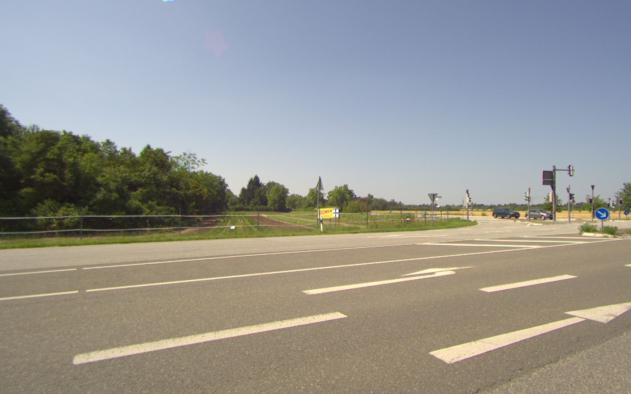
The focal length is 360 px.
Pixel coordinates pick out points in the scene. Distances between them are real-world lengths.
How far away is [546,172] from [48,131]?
56606mm

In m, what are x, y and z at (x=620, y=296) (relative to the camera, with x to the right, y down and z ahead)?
(5.04, 1.58, 5.69)

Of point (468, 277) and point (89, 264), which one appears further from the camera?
point (89, 264)

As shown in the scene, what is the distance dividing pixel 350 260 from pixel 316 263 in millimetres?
962

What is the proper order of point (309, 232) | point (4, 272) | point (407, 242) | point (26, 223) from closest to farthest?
1. point (4, 272)
2. point (407, 242)
3. point (309, 232)
4. point (26, 223)

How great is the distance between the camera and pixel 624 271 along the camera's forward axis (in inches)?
308

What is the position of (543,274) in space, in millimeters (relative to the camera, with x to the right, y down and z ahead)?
(4846, 1581, 7379)

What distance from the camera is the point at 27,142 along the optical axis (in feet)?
126

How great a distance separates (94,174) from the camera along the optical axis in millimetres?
40134

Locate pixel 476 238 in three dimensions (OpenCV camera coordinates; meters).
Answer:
(6.50, 1.63, 14.11)

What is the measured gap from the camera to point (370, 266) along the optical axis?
7.86 meters

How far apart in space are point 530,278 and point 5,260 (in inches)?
450

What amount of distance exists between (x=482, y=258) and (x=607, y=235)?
444 inches

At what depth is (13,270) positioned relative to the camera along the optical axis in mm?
7032

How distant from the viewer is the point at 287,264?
8104 millimetres

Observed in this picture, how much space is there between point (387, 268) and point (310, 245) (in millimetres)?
4026

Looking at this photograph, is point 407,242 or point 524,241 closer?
point 407,242

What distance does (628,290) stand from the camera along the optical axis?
20.1 ft

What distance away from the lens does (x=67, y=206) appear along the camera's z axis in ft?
117

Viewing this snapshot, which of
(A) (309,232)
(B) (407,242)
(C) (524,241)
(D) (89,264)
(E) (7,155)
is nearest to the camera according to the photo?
(D) (89,264)

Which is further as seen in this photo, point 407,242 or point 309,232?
point 309,232

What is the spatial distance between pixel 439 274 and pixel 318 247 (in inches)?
172

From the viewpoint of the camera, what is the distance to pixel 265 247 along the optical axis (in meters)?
10.8
